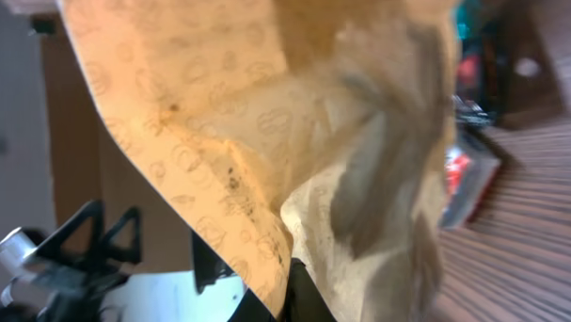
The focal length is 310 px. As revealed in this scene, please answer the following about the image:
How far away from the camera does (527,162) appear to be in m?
0.20

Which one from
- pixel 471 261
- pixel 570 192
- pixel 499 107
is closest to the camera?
pixel 570 192

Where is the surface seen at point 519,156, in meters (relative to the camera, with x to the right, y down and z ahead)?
(0.156, -0.003, 0.203)

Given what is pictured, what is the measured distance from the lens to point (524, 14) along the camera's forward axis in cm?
19.3

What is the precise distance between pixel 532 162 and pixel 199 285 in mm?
525

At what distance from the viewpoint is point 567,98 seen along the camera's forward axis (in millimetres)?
170

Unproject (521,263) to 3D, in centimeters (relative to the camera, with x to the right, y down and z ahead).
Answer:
(15.9, 6.9, 20.6)

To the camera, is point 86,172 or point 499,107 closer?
point 499,107

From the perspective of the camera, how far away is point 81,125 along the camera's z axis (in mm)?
901

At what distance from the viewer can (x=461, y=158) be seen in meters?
0.22

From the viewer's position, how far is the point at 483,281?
24.2cm

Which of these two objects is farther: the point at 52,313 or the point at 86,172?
the point at 86,172

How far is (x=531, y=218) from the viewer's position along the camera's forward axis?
19.7cm

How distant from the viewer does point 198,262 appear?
1.813ft

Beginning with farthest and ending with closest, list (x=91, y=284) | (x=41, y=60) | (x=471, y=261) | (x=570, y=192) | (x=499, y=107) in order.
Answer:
(x=41, y=60) > (x=91, y=284) > (x=471, y=261) > (x=499, y=107) > (x=570, y=192)

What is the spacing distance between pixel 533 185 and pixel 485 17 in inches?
4.96

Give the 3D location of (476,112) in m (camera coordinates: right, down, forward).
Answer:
(0.135, -0.034, 0.215)

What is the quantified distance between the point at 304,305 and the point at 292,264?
22mm

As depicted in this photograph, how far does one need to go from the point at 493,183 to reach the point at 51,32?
114.3cm

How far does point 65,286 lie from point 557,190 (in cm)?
43.5

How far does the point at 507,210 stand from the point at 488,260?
4.6 cm

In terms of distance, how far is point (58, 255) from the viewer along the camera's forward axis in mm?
321
